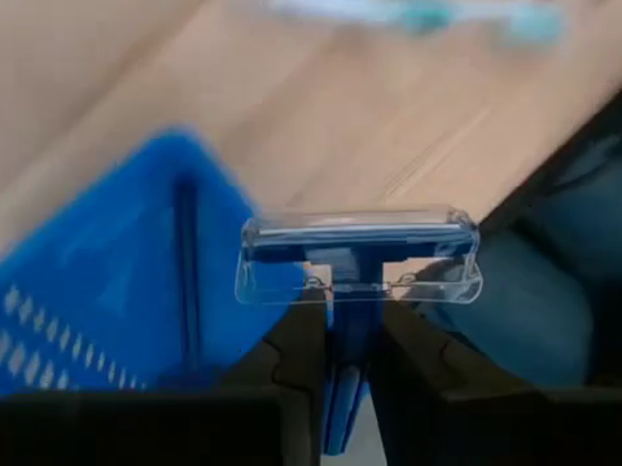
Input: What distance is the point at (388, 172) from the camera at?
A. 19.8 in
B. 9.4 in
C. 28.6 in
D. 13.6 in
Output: B.
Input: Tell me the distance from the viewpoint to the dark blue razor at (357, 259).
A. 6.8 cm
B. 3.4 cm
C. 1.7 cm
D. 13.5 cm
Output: A.
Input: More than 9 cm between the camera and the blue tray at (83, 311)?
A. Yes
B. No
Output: A.
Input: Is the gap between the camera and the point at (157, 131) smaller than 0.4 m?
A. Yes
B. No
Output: A.
